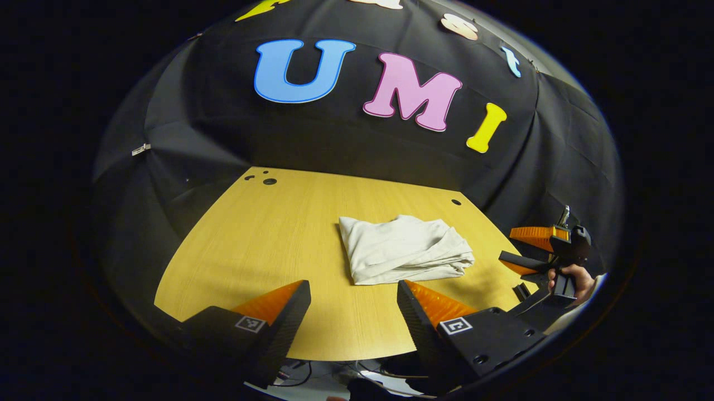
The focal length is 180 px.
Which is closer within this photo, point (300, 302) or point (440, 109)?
point (300, 302)

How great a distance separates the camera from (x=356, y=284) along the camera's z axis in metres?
0.327

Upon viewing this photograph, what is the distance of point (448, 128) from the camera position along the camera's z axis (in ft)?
1.628

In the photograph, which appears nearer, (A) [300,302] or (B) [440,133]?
(A) [300,302]

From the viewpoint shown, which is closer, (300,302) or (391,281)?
(300,302)

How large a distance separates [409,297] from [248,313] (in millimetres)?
111

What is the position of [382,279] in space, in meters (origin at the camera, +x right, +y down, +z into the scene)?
(0.054, 0.178, 0.336)

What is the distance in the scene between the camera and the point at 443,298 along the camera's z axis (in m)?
0.101

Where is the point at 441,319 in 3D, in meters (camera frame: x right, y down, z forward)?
(0.051, 0.079, 0.076)

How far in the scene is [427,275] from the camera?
0.361m

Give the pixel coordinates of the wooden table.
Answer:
(268, 245)

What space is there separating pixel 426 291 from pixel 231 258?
0.382 metres

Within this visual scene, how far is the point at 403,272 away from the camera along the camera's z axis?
1.165ft

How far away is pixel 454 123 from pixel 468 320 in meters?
0.625

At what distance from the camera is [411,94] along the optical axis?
404 millimetres

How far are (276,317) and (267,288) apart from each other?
9.97 inches

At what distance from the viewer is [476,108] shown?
42.8cm

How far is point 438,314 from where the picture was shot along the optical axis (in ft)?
0.267
